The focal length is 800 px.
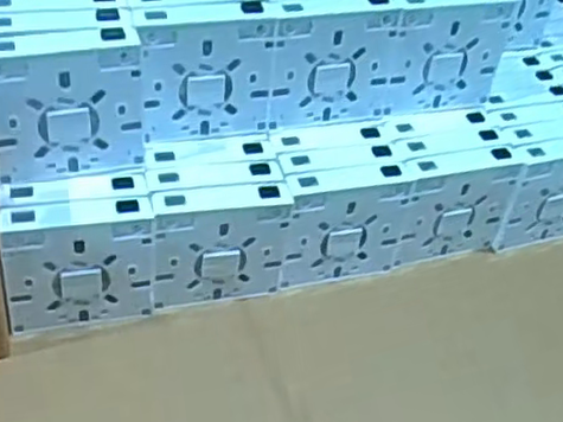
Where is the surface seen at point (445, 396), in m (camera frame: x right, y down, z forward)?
(0.101, 0.114, 0.493)

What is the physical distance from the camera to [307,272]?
21.84 inches

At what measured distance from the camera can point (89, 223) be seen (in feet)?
1.532

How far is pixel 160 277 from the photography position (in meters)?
0.510

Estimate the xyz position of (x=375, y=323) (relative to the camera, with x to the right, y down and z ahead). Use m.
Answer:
(0.064, 0.076, 0.544)

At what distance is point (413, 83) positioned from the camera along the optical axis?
0.565 m

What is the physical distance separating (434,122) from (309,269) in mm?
141

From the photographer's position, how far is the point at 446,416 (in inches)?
18.94

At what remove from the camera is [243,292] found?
54.3 cm

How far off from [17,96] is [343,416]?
0.261 meters

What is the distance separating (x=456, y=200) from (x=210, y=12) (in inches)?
8.42

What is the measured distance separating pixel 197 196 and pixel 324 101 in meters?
0.119

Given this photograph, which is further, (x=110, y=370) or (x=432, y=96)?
(x=432, y=96)

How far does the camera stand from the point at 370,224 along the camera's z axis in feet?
1.785

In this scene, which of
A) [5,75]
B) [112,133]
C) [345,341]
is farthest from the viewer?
[345,341]

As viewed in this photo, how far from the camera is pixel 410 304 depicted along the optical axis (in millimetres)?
559

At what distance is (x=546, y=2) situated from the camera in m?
0.639

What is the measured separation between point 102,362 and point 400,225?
21.8 cm

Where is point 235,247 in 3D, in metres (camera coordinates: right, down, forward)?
(-0.029, 0.023, 0.511)

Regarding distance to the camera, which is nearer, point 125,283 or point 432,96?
point 125,283

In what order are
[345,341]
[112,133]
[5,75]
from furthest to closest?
1. [345,341]
2. [112,133]
3. [5,75]

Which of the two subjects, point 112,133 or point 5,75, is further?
point 112,133

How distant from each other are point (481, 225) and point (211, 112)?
218mm
